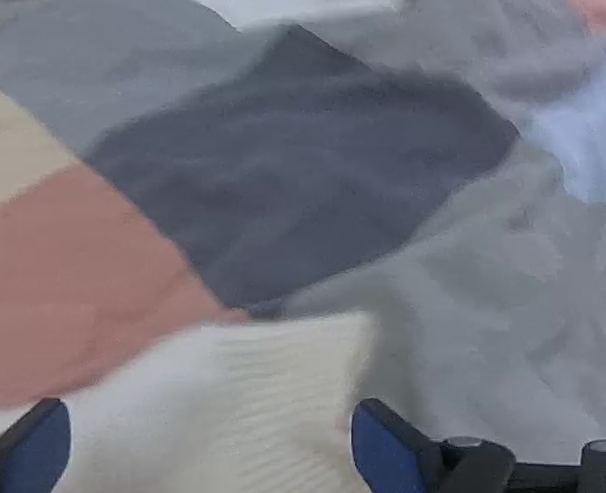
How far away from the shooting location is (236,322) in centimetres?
24.3

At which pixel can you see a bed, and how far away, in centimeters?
[289, 168], 29.3 centimeters

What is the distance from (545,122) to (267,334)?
181 mm

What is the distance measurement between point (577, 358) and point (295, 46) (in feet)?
0.782

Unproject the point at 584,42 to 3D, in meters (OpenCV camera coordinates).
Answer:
(0.166, -0.117, 0.340)

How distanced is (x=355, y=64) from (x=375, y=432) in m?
0.262

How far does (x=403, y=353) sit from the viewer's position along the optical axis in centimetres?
21.7

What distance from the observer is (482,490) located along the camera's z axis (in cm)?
7.9

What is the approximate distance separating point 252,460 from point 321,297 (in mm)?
77

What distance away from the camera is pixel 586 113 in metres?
0.299

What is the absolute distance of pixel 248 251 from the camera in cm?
26.6

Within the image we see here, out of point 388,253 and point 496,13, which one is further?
point 496,13

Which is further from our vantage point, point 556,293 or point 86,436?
point 556,293

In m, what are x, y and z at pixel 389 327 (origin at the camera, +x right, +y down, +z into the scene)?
(0.031, 0.028, 0.225)

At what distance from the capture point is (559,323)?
8.86 inches

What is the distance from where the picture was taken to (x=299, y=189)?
0.282 metres

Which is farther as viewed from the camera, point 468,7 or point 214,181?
point 468,7

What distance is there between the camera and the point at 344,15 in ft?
1.256
